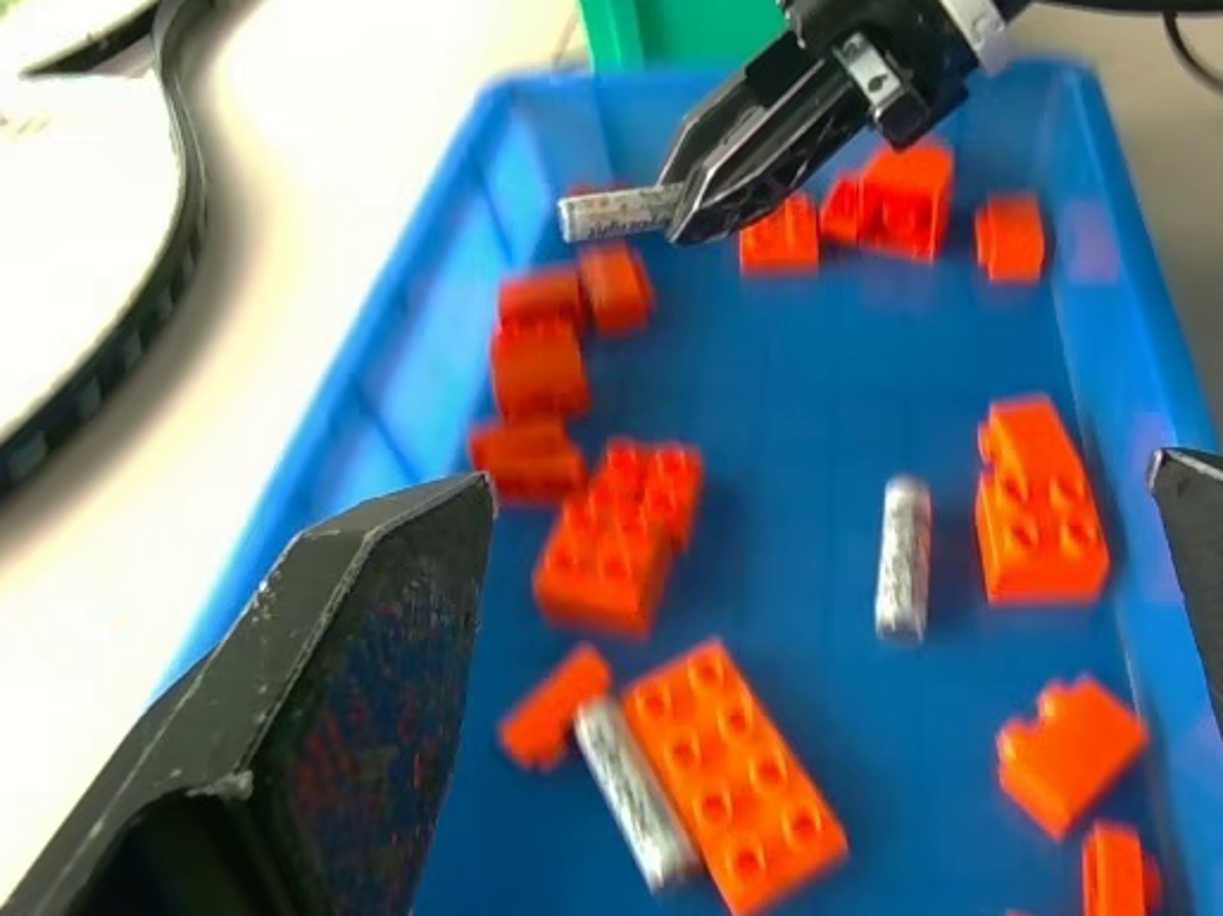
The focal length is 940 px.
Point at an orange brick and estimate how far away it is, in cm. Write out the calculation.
Location: (757, 819)
Endpoints: (671, 665), (797, 888)
Size in the image = sqrt((797 - 671)**2 + (888 - 665)**2) = 256 px
Real size ~ 6.2 cm
Distance = focal length * real size / size in the image = 940 * 6.2 / 256 = 22.8 cm
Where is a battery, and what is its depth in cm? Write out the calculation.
Location: (657, 841)
Endpoints: (589, 702), (677, 879)
Size in the image = sqrt((677 - 589)**2 + (879 - 702)**2) = 198 px
Real size ~ 4.8 cm
Distance = focal length * real size / size in the image = 940 * 4.8 / 198 = 22.8 cm
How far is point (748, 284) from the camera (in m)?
0.351
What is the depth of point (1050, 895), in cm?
20.7
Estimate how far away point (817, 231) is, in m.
0.354
